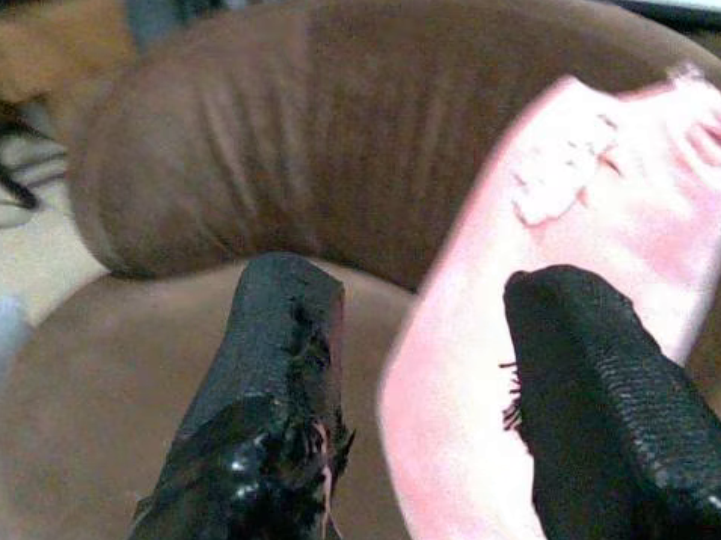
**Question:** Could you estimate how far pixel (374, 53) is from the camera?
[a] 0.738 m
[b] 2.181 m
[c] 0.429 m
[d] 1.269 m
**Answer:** a

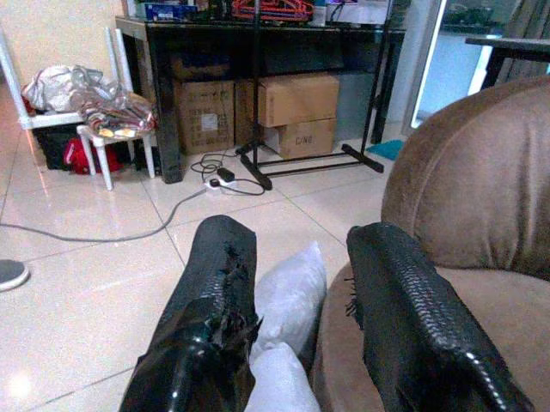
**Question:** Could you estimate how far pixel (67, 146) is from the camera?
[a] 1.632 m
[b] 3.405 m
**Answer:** a

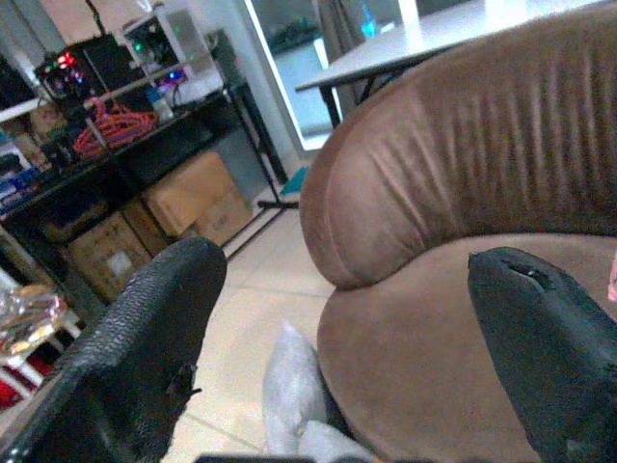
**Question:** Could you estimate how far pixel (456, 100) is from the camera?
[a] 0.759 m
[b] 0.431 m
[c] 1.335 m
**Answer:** a

